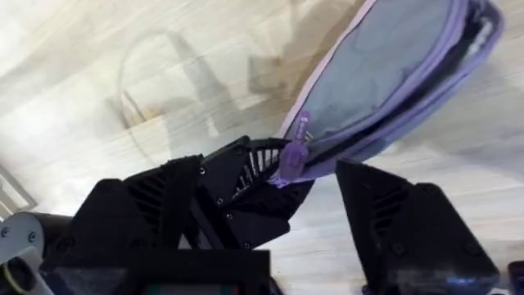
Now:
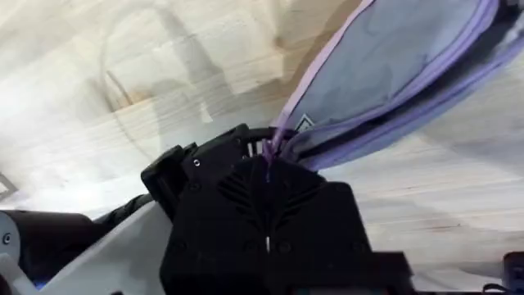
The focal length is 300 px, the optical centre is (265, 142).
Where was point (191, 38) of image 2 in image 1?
[199, 59]
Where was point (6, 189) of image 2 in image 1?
[27, 204]
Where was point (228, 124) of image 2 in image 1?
[233, 137]
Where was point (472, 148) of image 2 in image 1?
[465, 157]
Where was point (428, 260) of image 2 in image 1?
hidden
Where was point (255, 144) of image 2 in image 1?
[256, 153]
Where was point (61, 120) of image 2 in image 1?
[81, 137]
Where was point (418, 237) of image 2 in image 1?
hidden
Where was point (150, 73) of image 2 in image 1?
[162, 92]
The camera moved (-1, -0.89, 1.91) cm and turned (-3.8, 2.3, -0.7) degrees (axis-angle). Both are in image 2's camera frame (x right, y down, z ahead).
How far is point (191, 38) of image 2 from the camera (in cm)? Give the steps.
Same point in image 1: (199, 59)
Lens distortion: small
Without the rotation = (199, 59) rotated by (3.8, -2.3, 0.7) degrees = (186, 35)
Disparity in x = 186 − 191 = -5 px, too small to triangulate
Estimated depth ≈ 29.4 cm
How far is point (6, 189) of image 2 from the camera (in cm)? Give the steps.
Same point in image 1: (27, 204)
Lens distortion: small
Without the rotation = (27, 204) rotated by (3.8, -2.3, 0.7) degrees = (9, 182)
Disparity in y = 182 − 189 = -7 px, too small to triangulate
Estimated depth ≈ 54.4 cm
